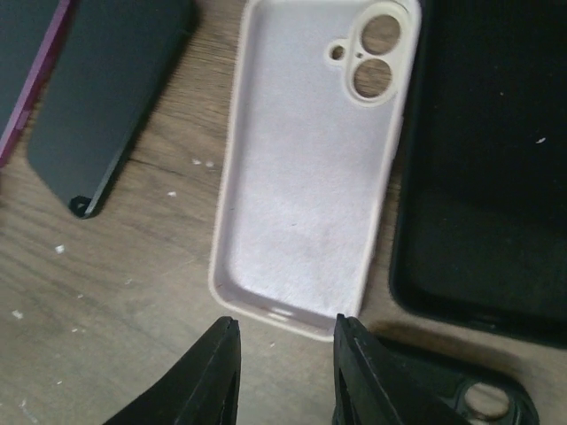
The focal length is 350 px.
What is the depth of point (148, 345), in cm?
21.6
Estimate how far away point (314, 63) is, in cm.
15.5
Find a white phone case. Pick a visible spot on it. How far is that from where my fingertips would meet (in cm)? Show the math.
Where the fingertips would meet: pixel (287, 337), depth ≈ 9.5 cm
White phone case: pixel (312, 146), depth ≈ 15.9 cm
Ahead = object depth - fingertip depth = 15.9 - 9.5 = 6.4 cm
Right of the fingertips ≈ 1.2 cm
Down from the fingertips ≈ -6.5 cm
Straight-line distance = √(ahead² + right² + down²) = √(6.4² + 1.2² + (-6.5)²) = 9.2 cm
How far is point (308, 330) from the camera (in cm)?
16.4
